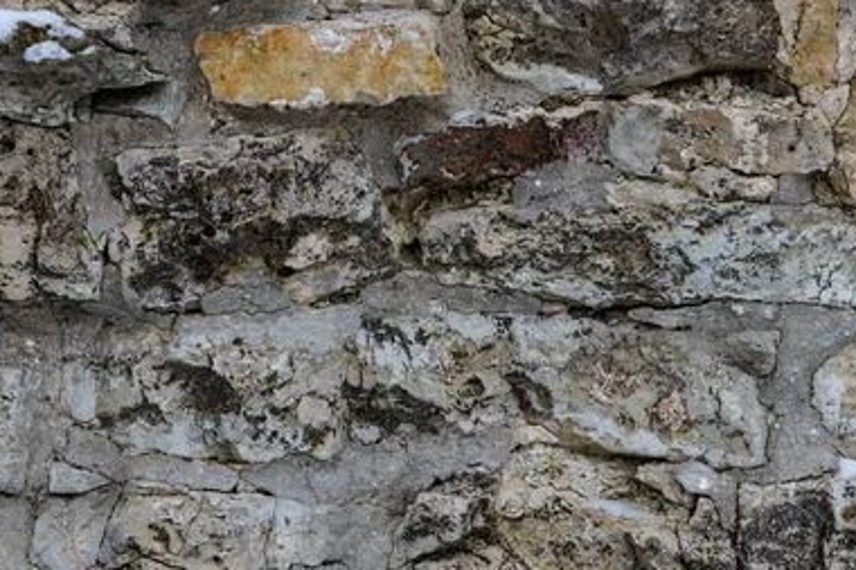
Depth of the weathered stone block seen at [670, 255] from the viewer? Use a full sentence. Relative to the camera, the weathered stone block seen at [670, 255] sits at a depth of 2.18 meters.
